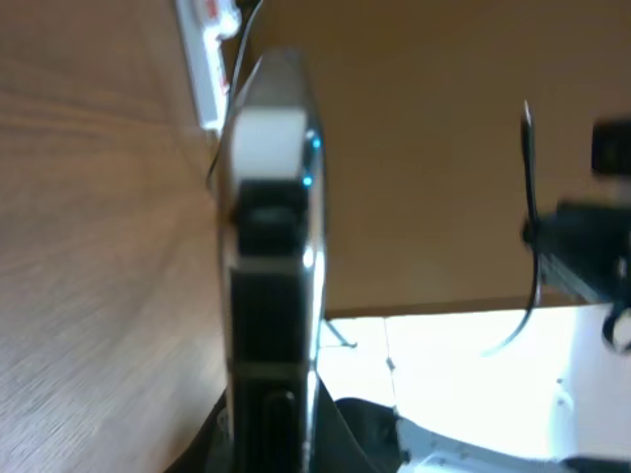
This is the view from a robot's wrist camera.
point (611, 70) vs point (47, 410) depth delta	589mm
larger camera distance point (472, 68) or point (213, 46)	Point (472, 68)
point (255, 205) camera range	52mm
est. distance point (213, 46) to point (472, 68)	538mm
